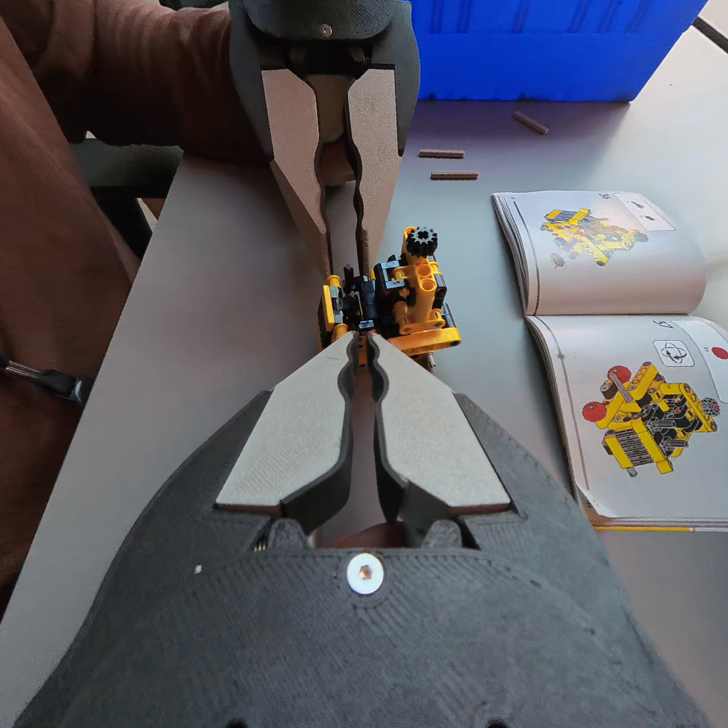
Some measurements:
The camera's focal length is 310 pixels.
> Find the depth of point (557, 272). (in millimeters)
190 mm
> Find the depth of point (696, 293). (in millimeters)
183 mm
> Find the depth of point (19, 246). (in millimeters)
197 mm
